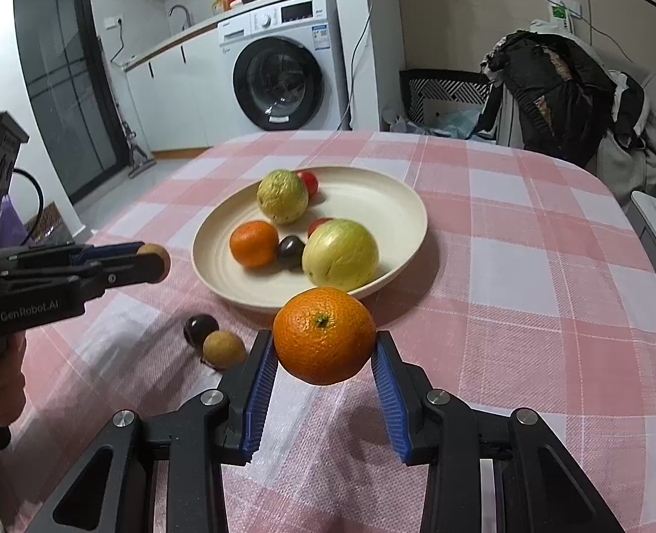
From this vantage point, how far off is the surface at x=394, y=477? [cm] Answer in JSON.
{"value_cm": 11.7}
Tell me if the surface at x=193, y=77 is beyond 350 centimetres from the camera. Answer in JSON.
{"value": false}
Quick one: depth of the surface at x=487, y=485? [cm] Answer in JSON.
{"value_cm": 10.4}
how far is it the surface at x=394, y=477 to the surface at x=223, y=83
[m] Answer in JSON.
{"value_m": 1.757}
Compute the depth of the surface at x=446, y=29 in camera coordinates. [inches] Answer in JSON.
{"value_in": 42.9}
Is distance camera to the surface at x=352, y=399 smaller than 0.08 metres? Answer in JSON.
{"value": false}
